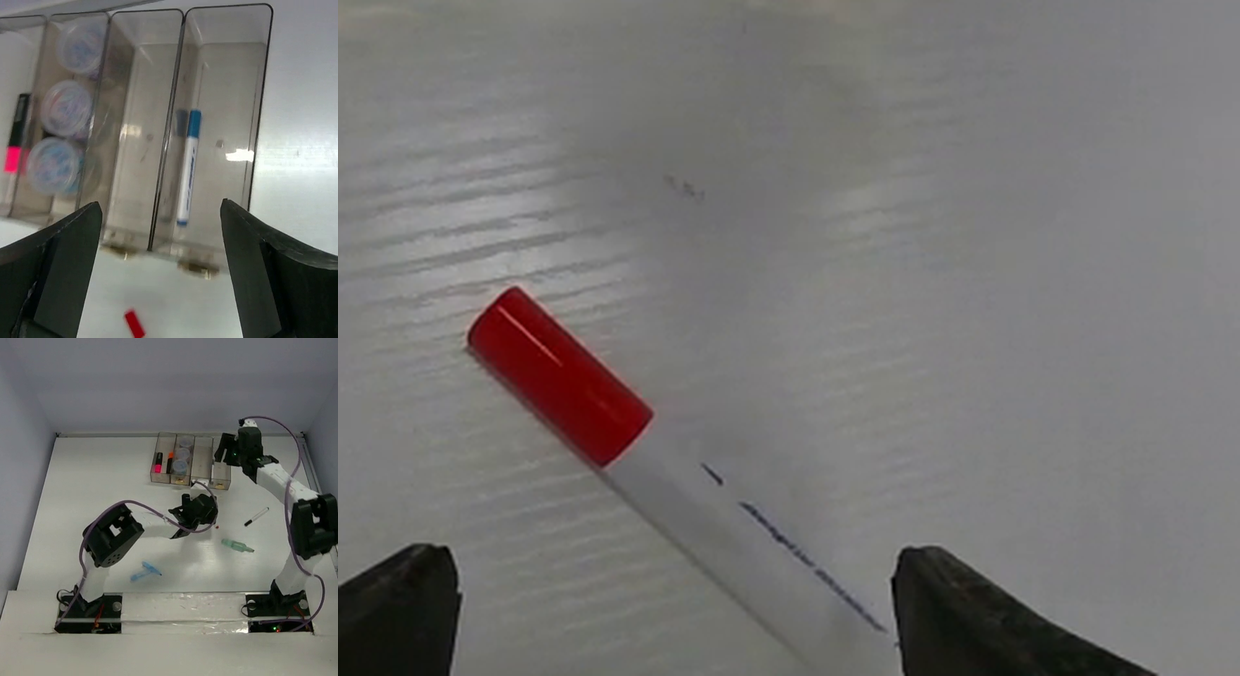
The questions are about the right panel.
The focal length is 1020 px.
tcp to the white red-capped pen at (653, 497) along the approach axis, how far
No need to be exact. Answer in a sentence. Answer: Along where the gripper points, the separation between its tips and the white red-capped pen at (653, 497) is 2 centimetres.
